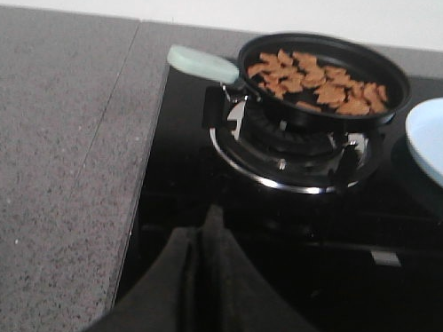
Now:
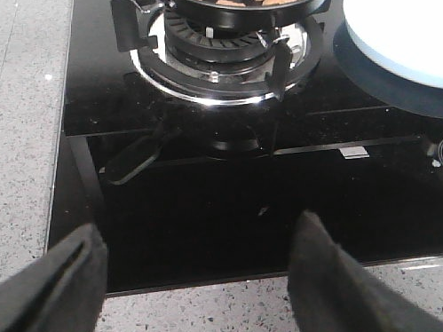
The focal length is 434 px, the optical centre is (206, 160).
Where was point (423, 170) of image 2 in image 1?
out of view
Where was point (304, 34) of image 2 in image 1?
[366, 140]
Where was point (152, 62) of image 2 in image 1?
[228, 141]
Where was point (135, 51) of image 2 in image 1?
[213, 130]
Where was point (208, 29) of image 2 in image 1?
[282, 122]
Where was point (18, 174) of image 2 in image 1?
[100, 216]
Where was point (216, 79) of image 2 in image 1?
[283, 166]
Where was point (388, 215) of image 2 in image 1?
[432, 321]
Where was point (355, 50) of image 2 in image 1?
[412, 162]
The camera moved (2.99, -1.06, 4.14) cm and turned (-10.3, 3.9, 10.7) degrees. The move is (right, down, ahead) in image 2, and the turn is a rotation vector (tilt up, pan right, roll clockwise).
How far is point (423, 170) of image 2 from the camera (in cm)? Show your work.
In image 1: out of view, so can't triangulate
Estimated depth ≈ 32.8 cm
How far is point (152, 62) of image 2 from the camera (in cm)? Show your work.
In image 1: (228, 141)
Lens distortion: small
Without the rotation = (228, 141) rotated by (10.3, -3.9, -10.7) degrees = (187, 61)
Parallax in x = 187 − 152 = 35 px
Pixels from centre = 187 − 206 = -19 px
Depth = (focal length × move right − pixels from centre × move ahead) / parallax = (434 × 2.99 − (-19) × 4.14) / 35 = (1297.66 − (-78.66)) / 35 = 1376.32 / 35 = 39.3 cm
